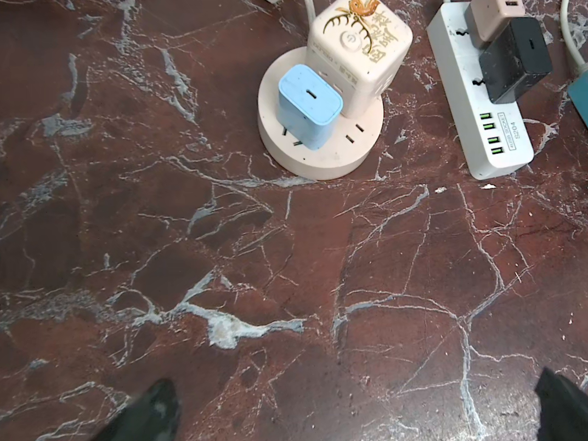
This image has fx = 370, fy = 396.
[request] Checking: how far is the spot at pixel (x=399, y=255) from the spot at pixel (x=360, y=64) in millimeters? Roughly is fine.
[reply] 148 millimetres
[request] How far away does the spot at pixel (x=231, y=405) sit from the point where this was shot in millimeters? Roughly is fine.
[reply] 272 millimetres
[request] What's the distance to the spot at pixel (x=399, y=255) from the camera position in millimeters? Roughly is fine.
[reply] 298 millimetres
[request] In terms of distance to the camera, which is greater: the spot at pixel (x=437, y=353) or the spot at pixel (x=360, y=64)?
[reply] the spot at pixel (x=437, y=353)
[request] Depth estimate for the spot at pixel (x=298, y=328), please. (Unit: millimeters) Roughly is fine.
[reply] 283 millimetres
